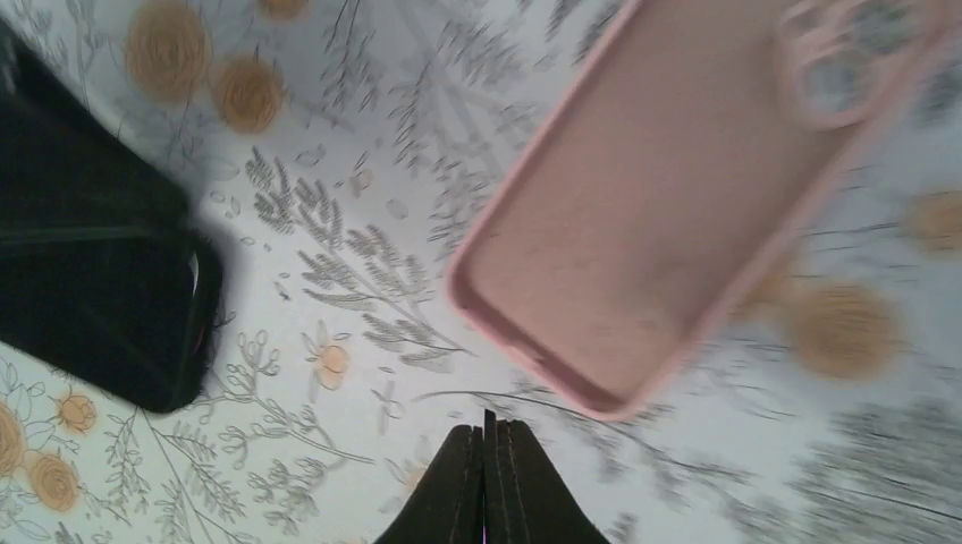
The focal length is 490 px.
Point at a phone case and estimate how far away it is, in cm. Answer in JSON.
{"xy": [736, 96], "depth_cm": 14.0}
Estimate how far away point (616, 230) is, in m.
0.15
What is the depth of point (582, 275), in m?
0.15
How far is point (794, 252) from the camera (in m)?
0.14
